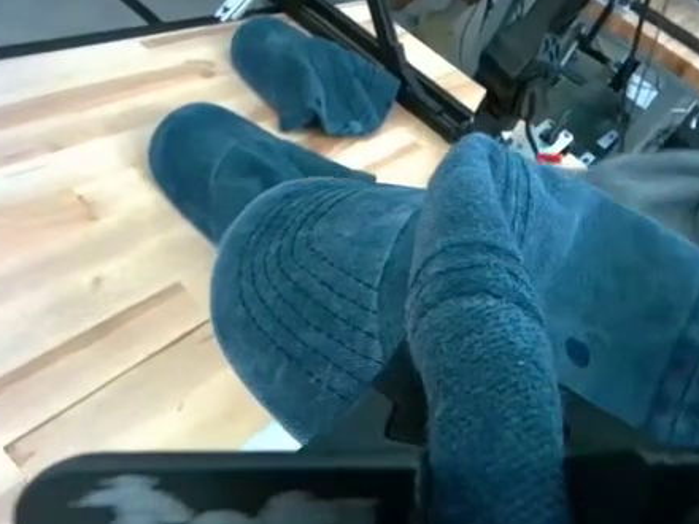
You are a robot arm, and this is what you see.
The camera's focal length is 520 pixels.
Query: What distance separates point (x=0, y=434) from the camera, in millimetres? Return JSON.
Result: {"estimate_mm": 351}
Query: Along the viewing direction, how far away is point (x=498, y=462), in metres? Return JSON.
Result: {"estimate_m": 0.059}
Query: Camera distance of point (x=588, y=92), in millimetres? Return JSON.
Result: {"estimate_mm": 2427}
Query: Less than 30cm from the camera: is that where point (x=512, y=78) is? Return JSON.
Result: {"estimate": false}
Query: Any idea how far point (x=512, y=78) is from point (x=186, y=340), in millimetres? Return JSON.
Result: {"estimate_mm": 453}
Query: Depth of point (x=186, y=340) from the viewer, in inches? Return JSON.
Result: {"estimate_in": 16.6}
